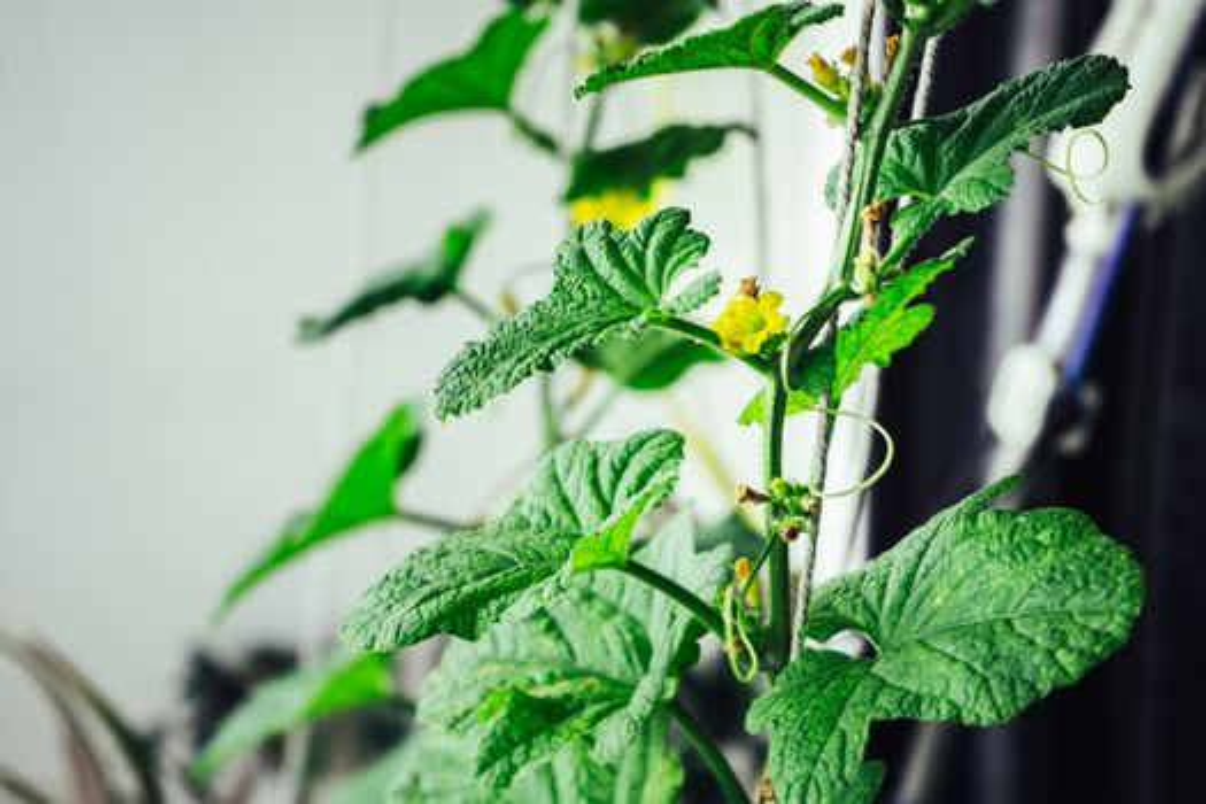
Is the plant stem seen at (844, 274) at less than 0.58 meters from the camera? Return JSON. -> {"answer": false}
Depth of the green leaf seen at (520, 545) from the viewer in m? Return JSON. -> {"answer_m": 0.833}
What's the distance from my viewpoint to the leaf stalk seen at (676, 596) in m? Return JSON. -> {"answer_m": 0.829}
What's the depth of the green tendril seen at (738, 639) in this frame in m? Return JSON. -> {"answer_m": 0.836}
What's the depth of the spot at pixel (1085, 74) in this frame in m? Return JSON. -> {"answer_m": 0.783}
